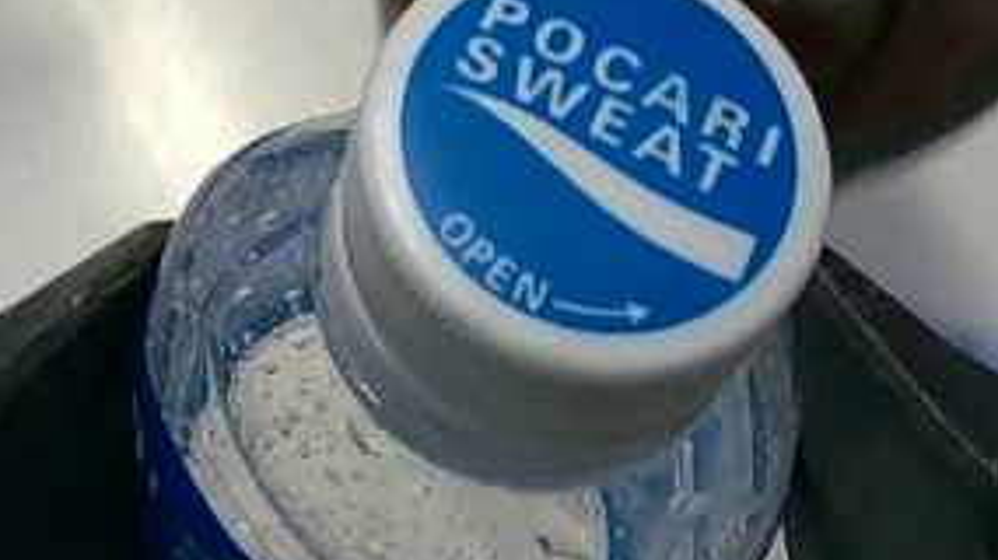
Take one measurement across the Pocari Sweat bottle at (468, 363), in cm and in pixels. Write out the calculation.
Real span ≈ 5.8 cm
Edge pixels: (151, 320), (793, 407)
Apparent span = √((793 − 151)² + (407 − 320)²) = 648 px
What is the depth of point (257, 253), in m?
0.120
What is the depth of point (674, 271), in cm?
8.5
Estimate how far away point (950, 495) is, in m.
0.082
